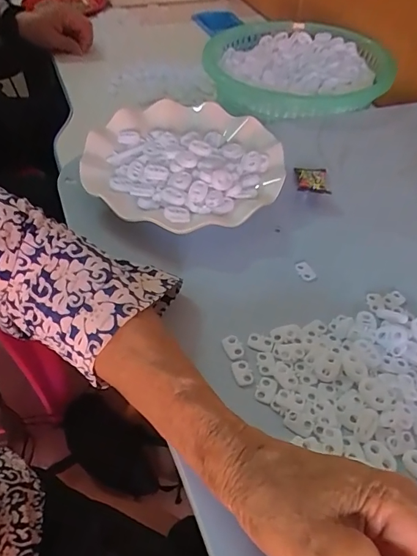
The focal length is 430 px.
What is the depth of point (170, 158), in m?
0.392
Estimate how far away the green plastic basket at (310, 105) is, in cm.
58.0
